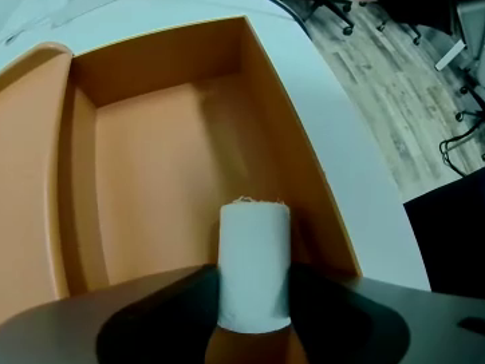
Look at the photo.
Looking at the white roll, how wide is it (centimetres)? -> 4 cm
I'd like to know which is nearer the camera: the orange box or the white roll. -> the white roll
